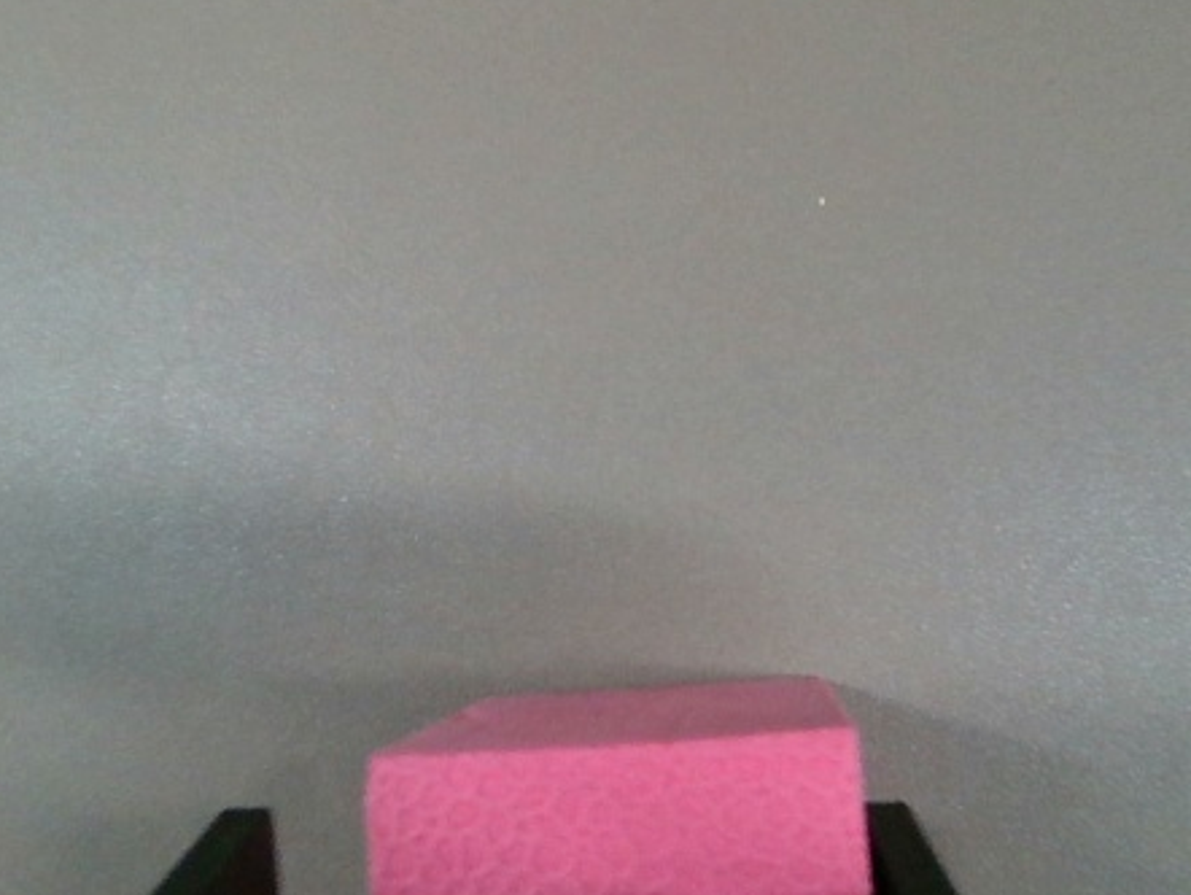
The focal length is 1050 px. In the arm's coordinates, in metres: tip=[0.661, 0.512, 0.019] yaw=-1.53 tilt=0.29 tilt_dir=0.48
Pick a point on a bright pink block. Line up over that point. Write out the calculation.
Bright pink block: at (618, 872)
Going straight down, the gripper lands at: (567, 823)
Error right in the image ~ 0.013 m
Error up in the image ~ 0.002 m
Image right, in the arm's axes = (cos(yaw), sin(yaw)) = (cos(-1.53), sin(-1.53)) = (0.041, -0.999)
Image up, in the arm's axes = (-sin(yaw), cos(yaw)) = (0.999, 0.041)
Move = error right * image right + error up * image up = 0.013 * (0.041, -0.999) + 0.002 * (0.999, 0.041) = (0.003, -0.013) m
Target = tip + move = (0.661, 0.512) + (0.003, -0.013) = (0.664, 0.499) m
Distance to move = sqrt(0.003**2 + (-0.013)**2) = 0.013 m
Already lined up (within 0.02 m)? 0.013 < 0.02, so yes
